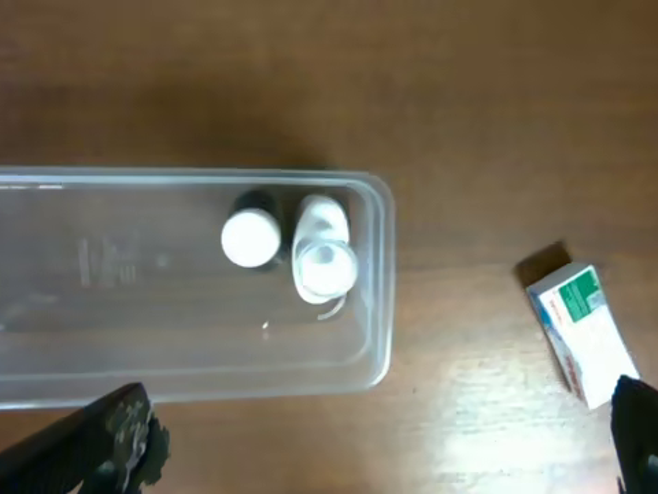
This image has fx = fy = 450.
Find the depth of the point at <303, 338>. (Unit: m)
about 0.372 m

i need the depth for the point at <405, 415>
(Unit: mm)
about 387 mm

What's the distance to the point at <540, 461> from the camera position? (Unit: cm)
about 40.3 cm

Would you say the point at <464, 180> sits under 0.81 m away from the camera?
yep

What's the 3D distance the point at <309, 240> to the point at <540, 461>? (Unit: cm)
about 33.2 cm

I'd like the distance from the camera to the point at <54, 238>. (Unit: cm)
about 34.8 cm

